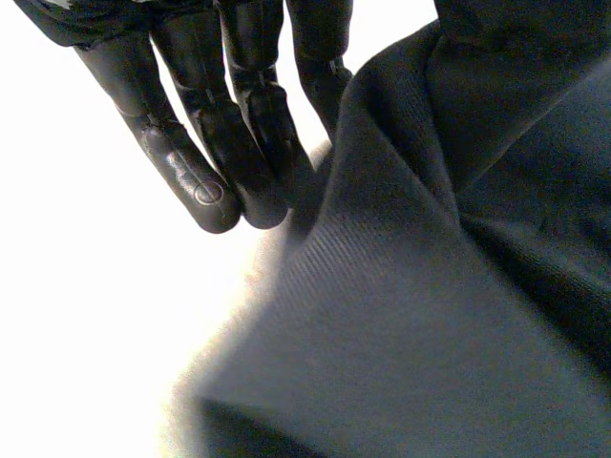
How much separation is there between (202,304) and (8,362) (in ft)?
0.77

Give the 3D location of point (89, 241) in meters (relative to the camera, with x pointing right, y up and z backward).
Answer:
(-0.275, -0.012, -0.472)

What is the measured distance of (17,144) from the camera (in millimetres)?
450

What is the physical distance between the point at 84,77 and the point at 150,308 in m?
0.31

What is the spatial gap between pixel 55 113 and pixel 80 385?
0.34 metres

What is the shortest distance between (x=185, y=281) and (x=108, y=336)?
0.382ft

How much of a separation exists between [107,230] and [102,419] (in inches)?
9.54

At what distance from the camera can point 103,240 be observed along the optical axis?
1.566ft

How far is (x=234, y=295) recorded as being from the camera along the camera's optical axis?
0.52 m

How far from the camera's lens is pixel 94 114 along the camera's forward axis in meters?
0.47

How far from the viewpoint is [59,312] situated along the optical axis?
46.2cm

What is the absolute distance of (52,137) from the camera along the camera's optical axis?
46.0 cm

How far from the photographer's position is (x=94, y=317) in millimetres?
473

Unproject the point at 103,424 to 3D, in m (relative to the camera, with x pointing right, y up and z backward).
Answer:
(-0.260, -0.246, -0.476)

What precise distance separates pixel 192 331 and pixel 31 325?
7.45 inches

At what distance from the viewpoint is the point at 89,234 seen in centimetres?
47.2

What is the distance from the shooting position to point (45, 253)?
0.46m

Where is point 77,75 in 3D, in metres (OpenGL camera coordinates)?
(-0.288, 0.197, -0.468)
